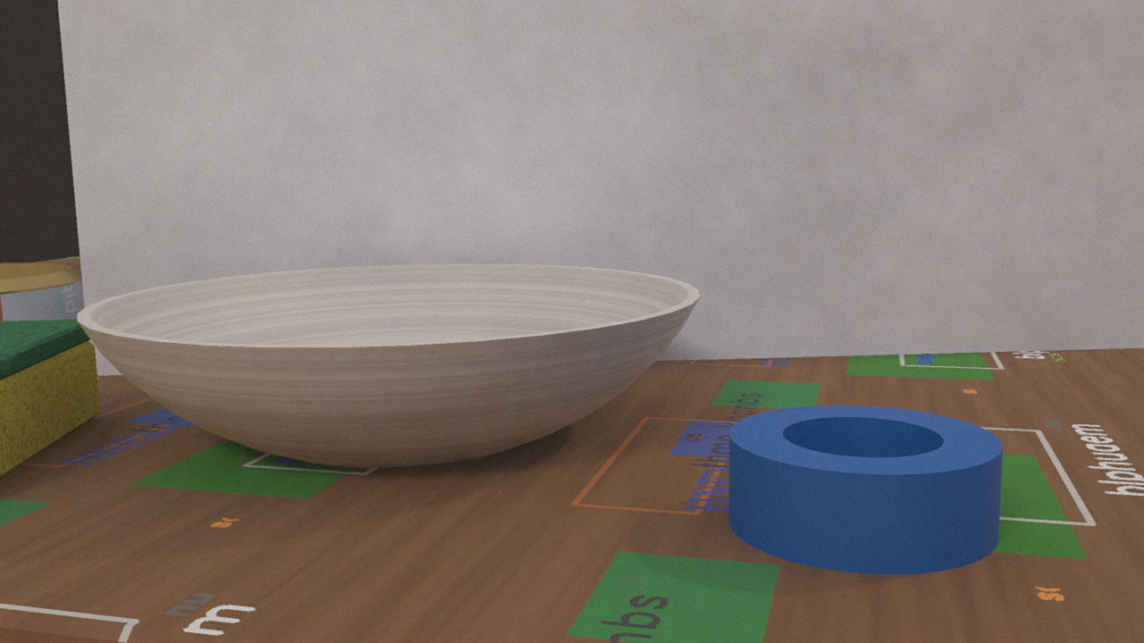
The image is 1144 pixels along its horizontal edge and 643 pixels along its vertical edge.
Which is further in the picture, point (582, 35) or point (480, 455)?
point (582, 35)

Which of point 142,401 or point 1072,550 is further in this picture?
point 142,401

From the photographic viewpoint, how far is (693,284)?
0.399m

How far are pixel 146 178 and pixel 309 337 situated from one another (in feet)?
0.292

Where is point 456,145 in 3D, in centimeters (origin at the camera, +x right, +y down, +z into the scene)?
(-4.1, -6.3, 38.7)

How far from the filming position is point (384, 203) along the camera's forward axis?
1.275 ft

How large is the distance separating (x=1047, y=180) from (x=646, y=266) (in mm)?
152

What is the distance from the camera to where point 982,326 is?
0.408m

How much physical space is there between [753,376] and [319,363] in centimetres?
18.9

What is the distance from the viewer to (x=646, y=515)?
0.762 ft

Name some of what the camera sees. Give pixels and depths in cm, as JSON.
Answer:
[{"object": "bowl", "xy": [396, 380], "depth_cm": 22.7}]

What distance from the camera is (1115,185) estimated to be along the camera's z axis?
0.402 metres

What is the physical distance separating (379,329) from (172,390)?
12.7cm

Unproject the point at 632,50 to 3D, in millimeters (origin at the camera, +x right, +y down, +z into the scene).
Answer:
(22, -97, 385)

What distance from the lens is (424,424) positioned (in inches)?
9.46

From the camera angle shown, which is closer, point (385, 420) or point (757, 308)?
point (385, 420)

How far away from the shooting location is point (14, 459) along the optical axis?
10.63 inches

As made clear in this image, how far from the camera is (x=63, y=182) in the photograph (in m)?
1.853
